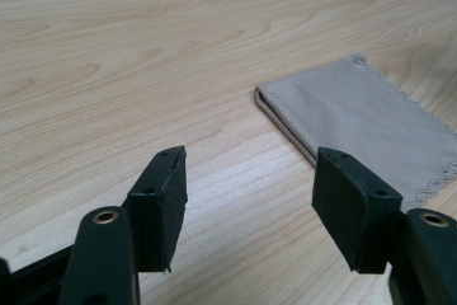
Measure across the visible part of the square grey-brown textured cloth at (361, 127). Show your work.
Actual size ~ 12.8 cm
Edge pixels: (291, 75), (441, 188)
Size in pixels = sqrt((441 - 291)**2 + (188 - 75)**2) = 188 px
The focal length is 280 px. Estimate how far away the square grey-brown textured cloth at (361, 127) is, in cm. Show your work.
Depth = focal length * actual size / size in pixels = 280 * 12.8 / 188 = 19.1 cm
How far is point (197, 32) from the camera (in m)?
0.248
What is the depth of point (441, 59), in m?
0.284
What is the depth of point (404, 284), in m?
0.063
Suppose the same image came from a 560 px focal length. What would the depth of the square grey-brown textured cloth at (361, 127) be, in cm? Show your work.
Depth = focal length * actual size / size in pixels = 560 * 12.8 / 188 = 38.1 cm
